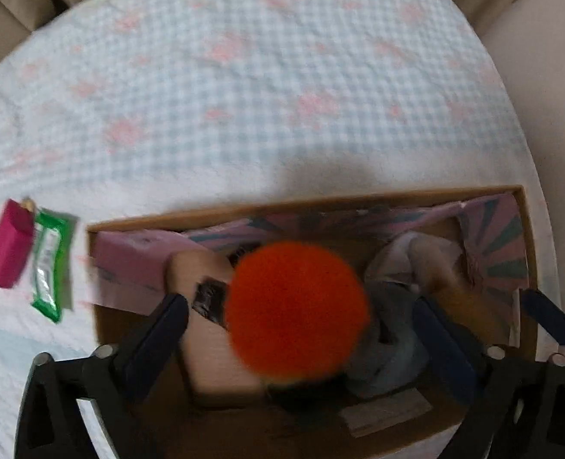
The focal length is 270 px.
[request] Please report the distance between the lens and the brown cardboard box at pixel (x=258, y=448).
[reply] It's 13.3 centimetres away.
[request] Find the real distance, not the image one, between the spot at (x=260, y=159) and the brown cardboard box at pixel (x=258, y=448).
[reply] The distance is about 23.0 centimetres.
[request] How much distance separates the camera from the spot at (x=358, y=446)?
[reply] 11.9 centimetres from the camera.
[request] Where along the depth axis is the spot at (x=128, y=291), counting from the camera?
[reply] It's 15.5 centimetres away.
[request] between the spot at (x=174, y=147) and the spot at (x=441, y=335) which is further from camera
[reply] That would be the spot at (x=174, y=147).
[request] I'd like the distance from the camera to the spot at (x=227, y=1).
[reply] Approximately 22.3 centimetres.
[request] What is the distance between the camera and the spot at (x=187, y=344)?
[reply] Its depth is about 20.3 centimetres.
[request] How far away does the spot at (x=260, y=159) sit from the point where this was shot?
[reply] That's 23.0 centimetres.
